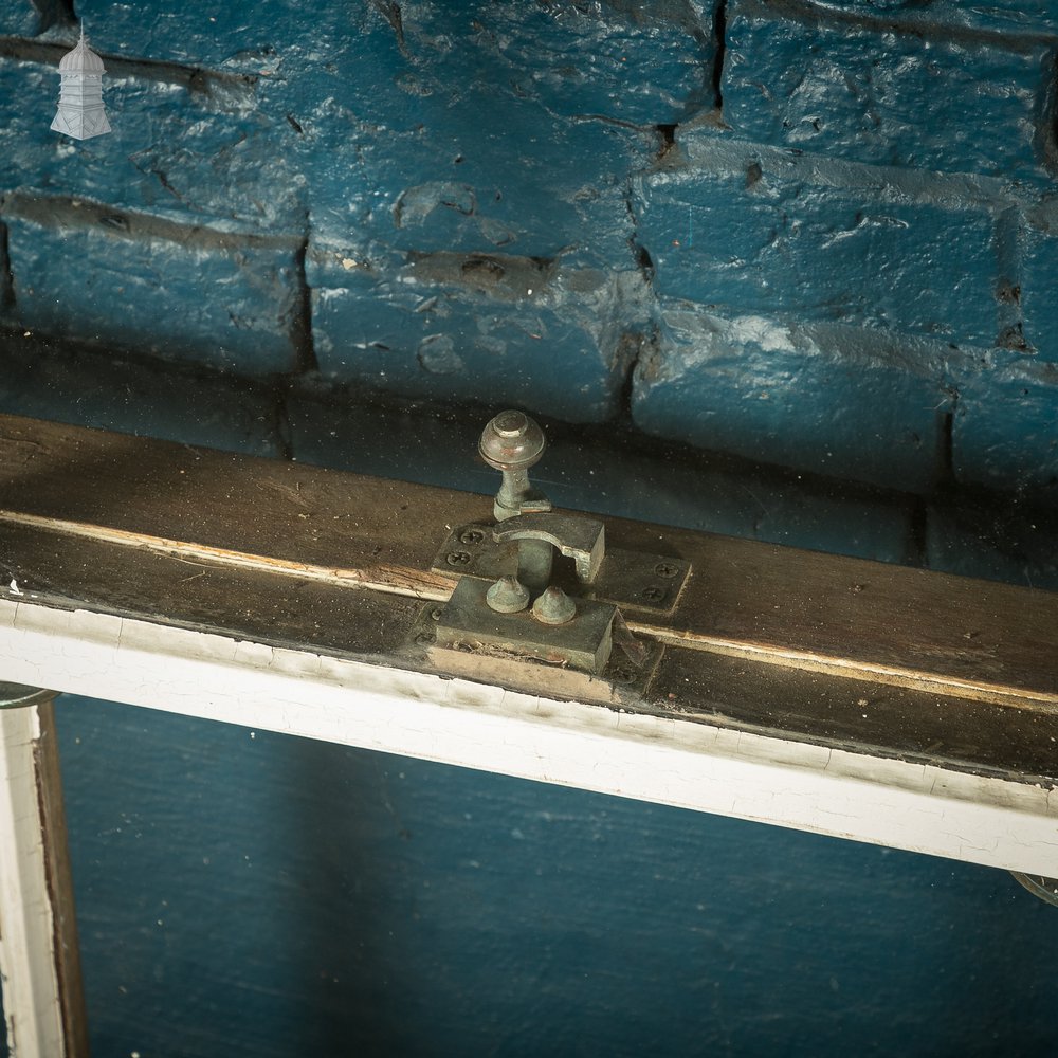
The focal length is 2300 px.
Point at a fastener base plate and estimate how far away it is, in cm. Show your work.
Pixel: (606, 586)
Edge pixels: (441, 550), (680, 586)
Apparent size = sqrt((680 - 441)^2 + (586 - 550)^2) = 242 px
Real size ≈ 7.4 cm
Distance from the camera = focal length * real size / apparent size = 2300 * 7.4 / 242 = 70.3 cm
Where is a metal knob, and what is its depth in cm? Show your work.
Pixel: (513, 461)
Edge pixels: (510, 412), (517, 513)
Apparent size = sqrt((517 - 510)^2 + (513 - 412)^2) = 101 px
Real size ≈ 3.0 cm
Distance from the camera = focal length * real size / apparent size = 2300 * 3.0 / 101 = 68.3 cm
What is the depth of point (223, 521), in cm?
73.1
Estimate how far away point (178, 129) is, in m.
0.81
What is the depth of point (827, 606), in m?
0.70
